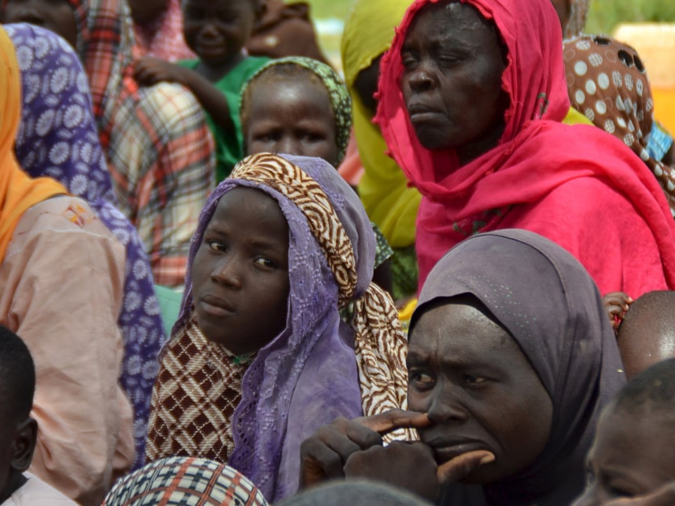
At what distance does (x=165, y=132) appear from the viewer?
12004 mm

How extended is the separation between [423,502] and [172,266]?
871 centimetres

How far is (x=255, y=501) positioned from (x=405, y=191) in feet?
19.3

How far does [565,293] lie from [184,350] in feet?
6.29

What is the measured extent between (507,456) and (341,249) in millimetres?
1658

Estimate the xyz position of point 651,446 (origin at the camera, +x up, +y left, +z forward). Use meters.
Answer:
(-0.30, -0.48, 4.06)

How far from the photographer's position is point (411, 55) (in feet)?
28.3

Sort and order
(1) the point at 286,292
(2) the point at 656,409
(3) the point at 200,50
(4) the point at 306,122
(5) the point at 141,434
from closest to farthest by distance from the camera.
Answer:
(2) the point at 656,409, (1) the point at 286,292, (5) the point at 141,434, (4) the point at 306,122, (3) the point at 200,50

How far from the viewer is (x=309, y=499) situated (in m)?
2.98

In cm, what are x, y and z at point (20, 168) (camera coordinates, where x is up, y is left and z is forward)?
(29, 109, 907)

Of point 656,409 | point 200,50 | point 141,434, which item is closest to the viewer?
point 656,409

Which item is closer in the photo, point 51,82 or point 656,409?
point 656,409

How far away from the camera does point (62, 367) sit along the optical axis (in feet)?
24.5

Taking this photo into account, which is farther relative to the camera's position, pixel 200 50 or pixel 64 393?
pixel 200 50

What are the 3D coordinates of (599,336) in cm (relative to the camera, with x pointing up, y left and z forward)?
(-18, -58, 583)

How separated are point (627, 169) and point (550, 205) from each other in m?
0.32

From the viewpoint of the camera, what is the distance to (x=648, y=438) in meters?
4.08

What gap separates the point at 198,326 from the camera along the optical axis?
293 inches

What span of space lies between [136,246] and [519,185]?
4.59 ft

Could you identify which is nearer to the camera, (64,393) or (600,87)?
(64,393)

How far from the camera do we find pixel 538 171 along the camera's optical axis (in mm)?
8028

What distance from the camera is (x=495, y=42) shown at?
8.42 m

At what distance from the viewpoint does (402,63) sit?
8.92 meters
